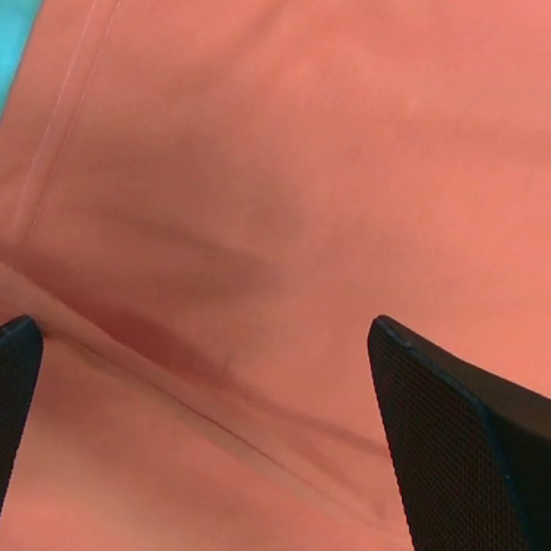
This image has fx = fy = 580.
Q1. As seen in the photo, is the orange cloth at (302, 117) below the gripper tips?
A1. no

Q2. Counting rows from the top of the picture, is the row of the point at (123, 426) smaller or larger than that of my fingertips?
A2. larger

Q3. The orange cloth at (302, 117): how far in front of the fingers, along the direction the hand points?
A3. 6.8 centimeters

